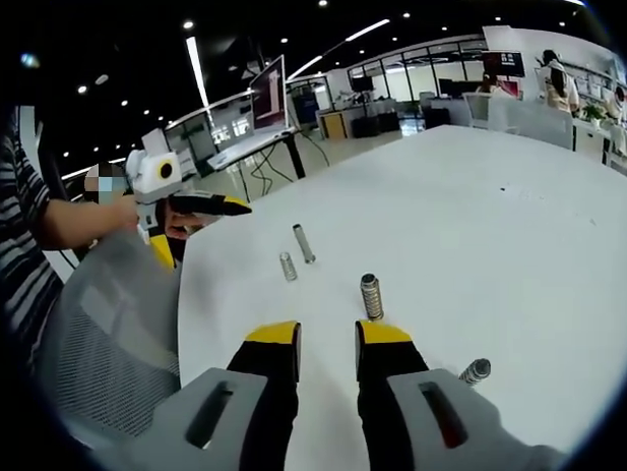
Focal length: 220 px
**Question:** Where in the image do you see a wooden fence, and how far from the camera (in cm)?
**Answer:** No wooden fence in view, so I can't say.

**Question:** Which object, point x=199, y=265 or point x=274, y=110, has more distance to the camera?
**Answer:** That's point x=274, y=110.

**Question:** Let me know the depth of point x=146, y=291. Give it in cm. No need to be exact.
**Answer:** Somewhere near 28 centimeters.

**Question:** In this picture, how far from the camera is the sprung pin at x=372, y=295 (cm)? No need to be exact.
**Answer:** About 18 centimeters from the camera.

